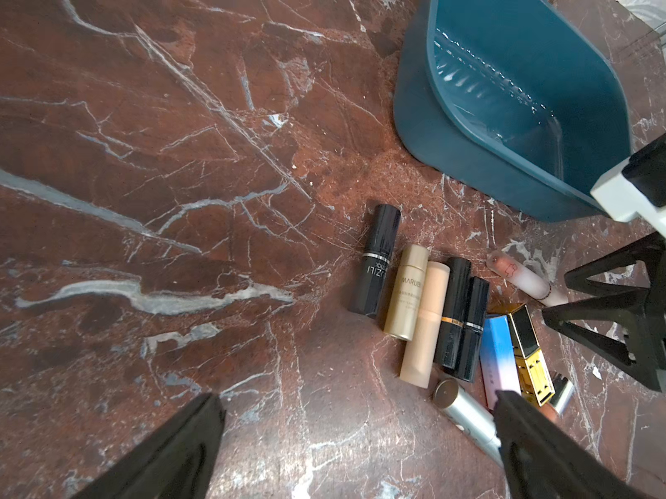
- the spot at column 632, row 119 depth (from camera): 40 cm
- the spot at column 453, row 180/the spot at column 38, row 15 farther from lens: The spot at column 453, row 180
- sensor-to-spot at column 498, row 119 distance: 28 cm
